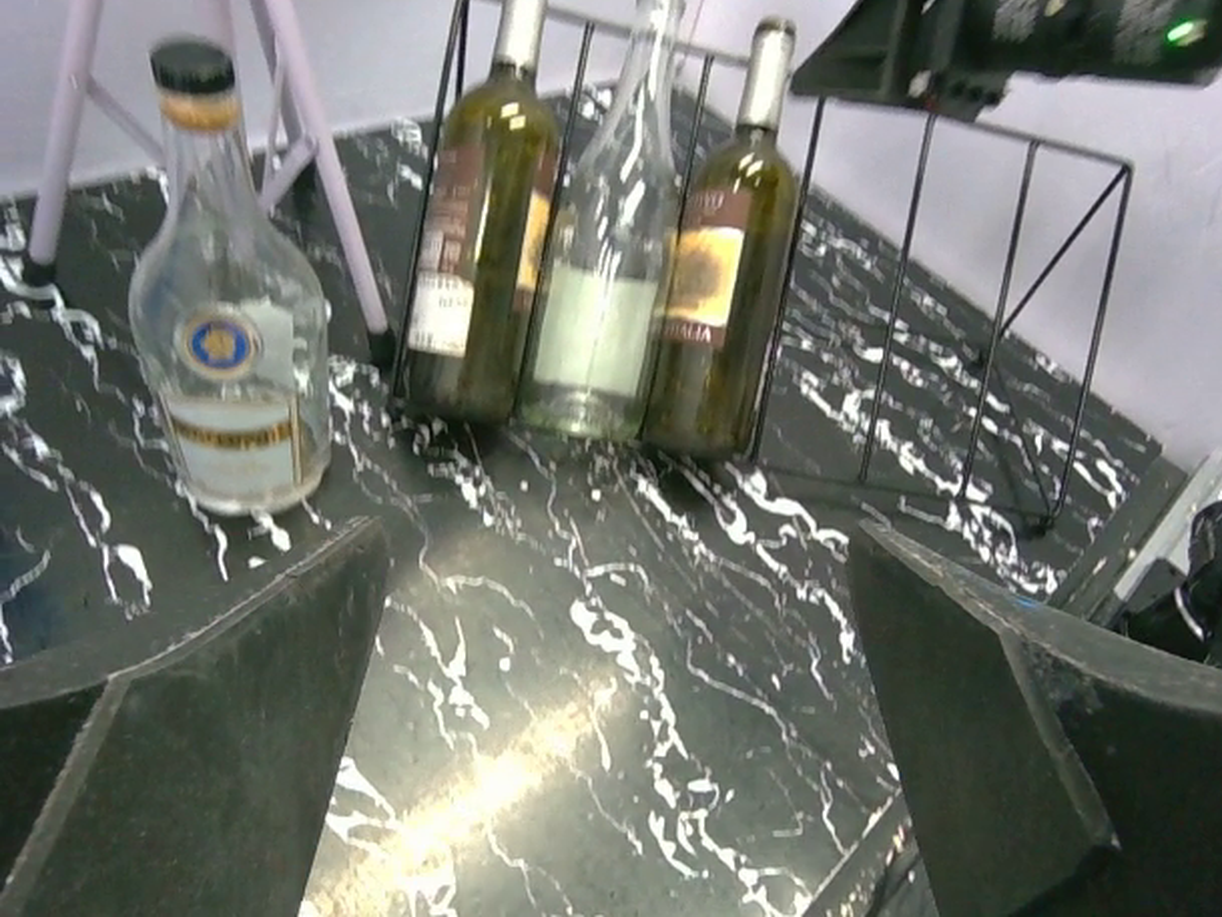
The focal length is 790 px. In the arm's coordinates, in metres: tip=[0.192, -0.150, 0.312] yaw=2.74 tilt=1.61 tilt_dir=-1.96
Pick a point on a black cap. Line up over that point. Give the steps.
Black cap: at (189, 65)
Going straight down, the gripper lands at: (460, 895)
Offset right in the picture ≈ -0.160 m
Offset up in the picture ≈ 0.215 m
Picture right, in the arm's axes = (cos(yaw), sin(yaw)) = (cos(2.74), sin(2.74)) = (-0.920, 0.391)
Picture up, in the arm's axes = (-sin(yaw), cos(yaw)) = (-0.391, -0.920)
Move = offset right * picture right + offset up * picture up = -0.160 * (-0.920, 0.391) + 0.215 * (-0.391, -0.920) = (0.063, -0.260) m
Goal = tip + move = (0.192, -0.150) + (0.063, -0.260) = (0.255, -0.410) m
Distance to move = sqrt(0.063^2 + (-0.260)^2) = 0.268 m
Lined up already (within 0.02 m)? 0.268 >= 0.02, so no
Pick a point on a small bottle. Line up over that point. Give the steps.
Small bottle: at (225, 293)
Going straight down, the gripper lands at: (460, 895)
Offset right in the picture ≈ -0.150 m
Offset up in the picture ≈ 0.195 m
Picture right, in the arm's axes = (cos(yaw), sin(yaw)) = (cos(2.74), sin(2.74)) = (-0.920, 0.391)
Picture up, in the arm's axes = (-sin(yaw), cos(yaw)) = (-0.391, -0.920)
Move = offset right * picture right + offset up * picture up = -0.150 * (-0.920, 0.391) + 0.195 * (-0.391, -0.920) = (0.062, -0.238) m
Goal = tip + move = (0.192, -0.150) + (0.062, -0.238) = (0.254, -0.388) m
Distance to move = sqrt(0.062^2 + (-0.238)^2) = 0.246 m
Lined up already (within 0.02 m)? 0.246 >= 0.02, so no
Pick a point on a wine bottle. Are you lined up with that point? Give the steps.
Wine bottle: at (484, 225)
Going straight down, the gripper lands at: (460, 895)
Offset right in the picture ≈ -0.048 m (measured in the arm's xy plane; from this camera angle, the point appears right of the landing spot)
Offset up in the picture ≈ 0.330 m
Picture right, in the arm's axes = (cos(yaw), sin(yaw)) = (cos(2.74), sin(2.74)) = (-0.920, 0.391)
Picture up, in the arm's axes = (-sin(yaw), cos(yaw)) = (-0.391, -0.920)
Move = offset right * picture right + offset up * picture up = -0.048 * (-0.920, 0.391) + 0.330 * (-0.391, -0.920) = (-0.085, -0.322) m
Goal = tip + move = (0.192, -0.150) + (-0.085, -0.322) = (0.107, -0.472) m
Distance to move = sqrt((-0.085)^2 + (-0.322)^2) = 0.333 m
Lined up (within 0.02 m)? 0.333 >= 0.02, so no
